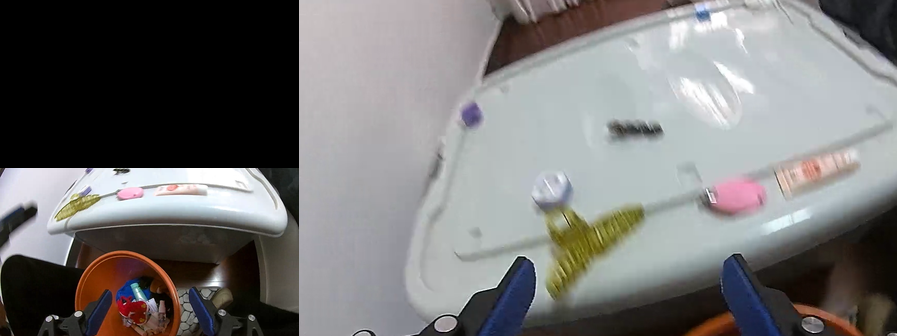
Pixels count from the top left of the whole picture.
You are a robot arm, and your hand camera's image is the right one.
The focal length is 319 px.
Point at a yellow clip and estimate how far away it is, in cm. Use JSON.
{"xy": [587, 245], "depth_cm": 24.4}
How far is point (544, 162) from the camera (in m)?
0.349
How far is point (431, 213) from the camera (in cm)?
34.1
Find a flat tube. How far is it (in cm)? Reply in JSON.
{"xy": [814, 169], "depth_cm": 24.2}
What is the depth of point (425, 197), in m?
0.362
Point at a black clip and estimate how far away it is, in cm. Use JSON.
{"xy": [636, 129], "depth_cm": 33.5}
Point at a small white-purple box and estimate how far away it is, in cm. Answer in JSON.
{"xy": [551, 189], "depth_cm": 29.1}
